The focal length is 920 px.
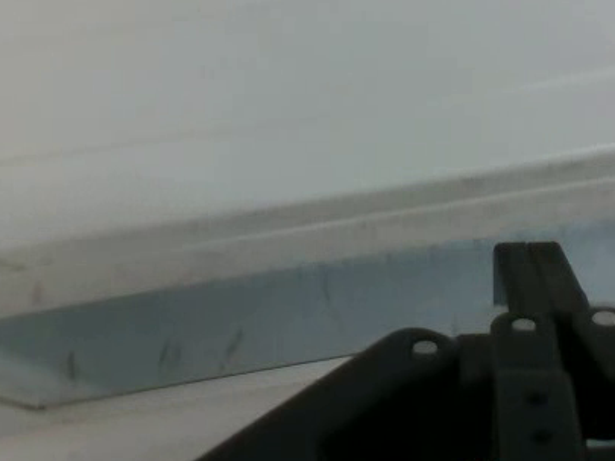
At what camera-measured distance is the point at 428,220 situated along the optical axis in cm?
23.2

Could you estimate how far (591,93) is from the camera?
220 mm

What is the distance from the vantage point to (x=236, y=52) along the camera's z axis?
23.3 centimetres

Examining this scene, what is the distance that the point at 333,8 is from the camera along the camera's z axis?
233mm

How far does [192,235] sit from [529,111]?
0.088m

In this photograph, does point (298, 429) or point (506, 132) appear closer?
point (298, 429)

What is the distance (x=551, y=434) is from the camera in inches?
4.37

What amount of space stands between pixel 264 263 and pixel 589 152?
0.283ft

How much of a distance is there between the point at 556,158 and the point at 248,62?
0.080 meters

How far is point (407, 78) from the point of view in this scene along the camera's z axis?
0.226 meters

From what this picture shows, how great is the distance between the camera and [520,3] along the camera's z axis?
0.228m

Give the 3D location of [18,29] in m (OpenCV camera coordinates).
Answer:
(-0.073, -0.052, 0.241)

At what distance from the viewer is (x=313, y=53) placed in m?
0.230

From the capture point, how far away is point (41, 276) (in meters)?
0.233

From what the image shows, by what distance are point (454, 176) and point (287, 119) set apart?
44 millimetres

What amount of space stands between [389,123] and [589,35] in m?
0.055

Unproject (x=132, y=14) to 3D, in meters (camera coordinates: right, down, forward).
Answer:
(-0.045, -0.056, 0.239)

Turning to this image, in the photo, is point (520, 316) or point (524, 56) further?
point (524, 56)

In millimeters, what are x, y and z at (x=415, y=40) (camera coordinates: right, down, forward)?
(27, -48, 228)

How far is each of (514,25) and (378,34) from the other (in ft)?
0.112
